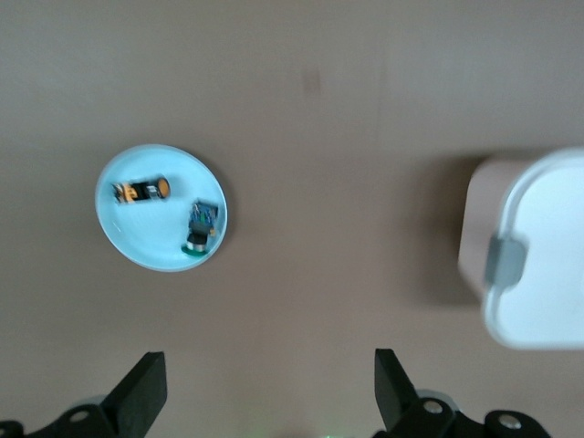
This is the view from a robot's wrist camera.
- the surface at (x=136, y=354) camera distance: 61 cm
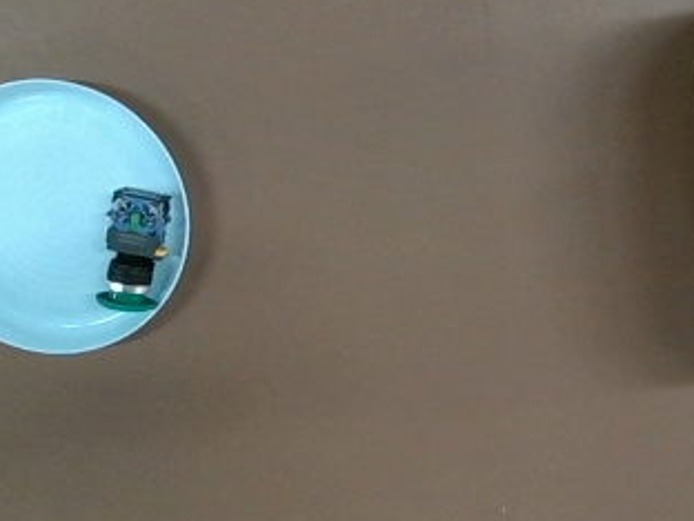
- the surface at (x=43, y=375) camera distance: 63 cm
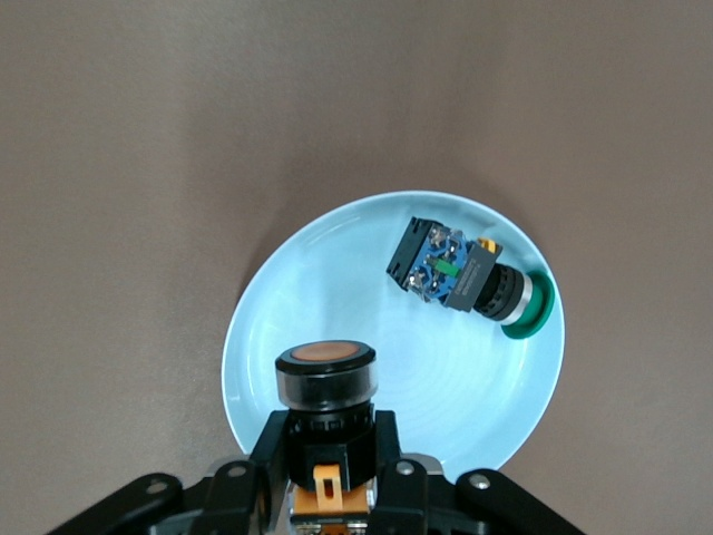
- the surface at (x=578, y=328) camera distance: 26 cm
